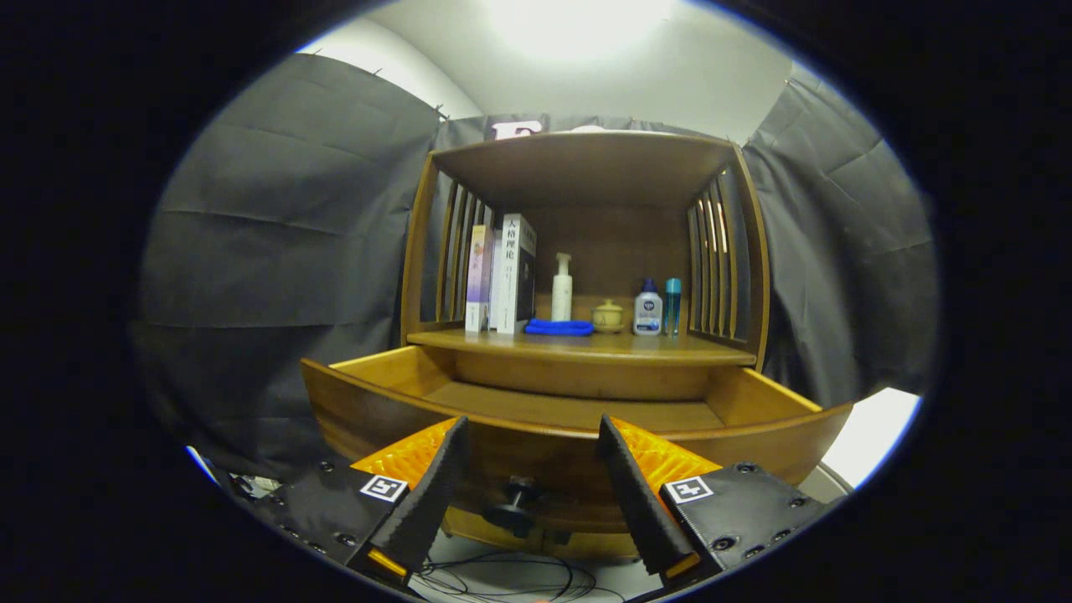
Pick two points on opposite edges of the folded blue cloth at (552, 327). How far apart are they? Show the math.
Real span: about 13.4 cm
Edges: (525, 326), (593, 329)
Apparent span = sqrt((593 - 525)^2 + (329 - 326)^2) = 68 px
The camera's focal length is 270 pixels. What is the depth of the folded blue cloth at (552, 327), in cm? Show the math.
Distance = focal length * real span / apparent span = 270 * 13.4 / 68 = 53.2 cm
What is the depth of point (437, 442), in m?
0.107
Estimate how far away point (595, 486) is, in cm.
15.1
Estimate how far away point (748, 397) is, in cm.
26.4
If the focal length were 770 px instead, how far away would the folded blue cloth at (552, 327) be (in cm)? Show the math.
Distance = focal length * real span / apparent span = 770 * 13.4 / 68 = 151.7 cm
